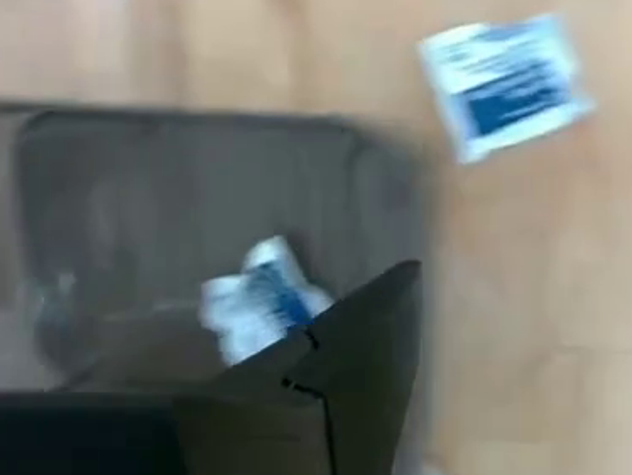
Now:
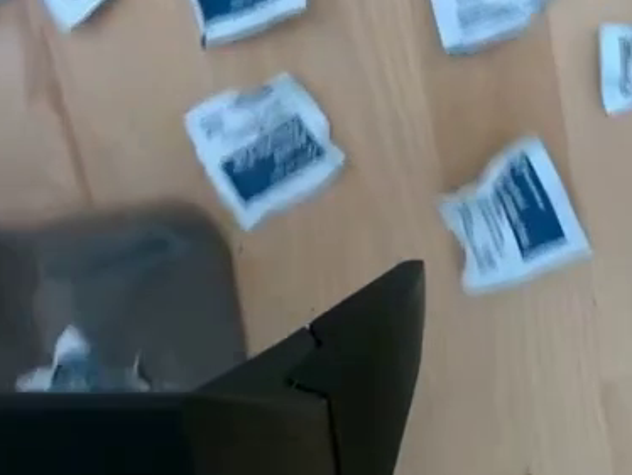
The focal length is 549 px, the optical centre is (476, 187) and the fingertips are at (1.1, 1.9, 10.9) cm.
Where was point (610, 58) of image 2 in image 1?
out of view
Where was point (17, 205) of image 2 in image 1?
[226, 96]
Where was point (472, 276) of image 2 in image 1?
out of view
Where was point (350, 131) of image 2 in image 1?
[598, 83]
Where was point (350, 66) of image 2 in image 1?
[611, 18]
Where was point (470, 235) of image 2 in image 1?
out of view
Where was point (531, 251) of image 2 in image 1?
out of view
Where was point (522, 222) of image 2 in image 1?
out of view
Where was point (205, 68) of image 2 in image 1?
out of view
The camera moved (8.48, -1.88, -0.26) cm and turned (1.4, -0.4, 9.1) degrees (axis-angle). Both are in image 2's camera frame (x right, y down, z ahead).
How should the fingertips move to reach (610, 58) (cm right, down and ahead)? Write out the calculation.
Same point in image 1: out of view, so can't triangulate
Estimated depth ≈ 19.0 cm
Right of the camera = (x − centre x) × depth ÷ focal length = (610 − 476) × 19.0 ÷ 549 = 4.6 cm
Down from the camera = (y − centre y) × depth ÷ focal length = (58 − 187) × 19.0 ÷ 549 = -4.5 cm
Offset = (right, down, depth) − fingertips = (4.6, -4.5, 19.0) − (1.1, 1.9, 10.9) = (3.5, -6.4, 8.1) cm
Between the fingers? no
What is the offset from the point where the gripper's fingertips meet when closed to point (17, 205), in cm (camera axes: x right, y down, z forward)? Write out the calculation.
Same point in image 1: (226, 96)
Lens distortion: small
Corrected for the turn = (226, 96) rotated by (-1.4, 0.4, -9.1) degrees = (221, 150)
Parallax in x = 221 − 17 = 204 px
Pixels from centre = 221 − 476 = -255 px
Depth = (focal length × move right − pixels from centre × move ahead) ÷ parallax = (549 × 8.48 − (-255) × (-0.26)) ÷ 204 = (4655.52 − 66.3) ÷ 204 = 4589.22 ÷ 204 = 22.5 cm
Right of the camera ≈ -19.1 cm
Down from the camera ≈ 0.7 cm
Offset = (right, down, depth) − fingertips = (-19.1, 0.7, 22.5) − (1.1, 1.9, 10.9) = (-20.2, -1.2, 11.6) cm
Between the fingers? no
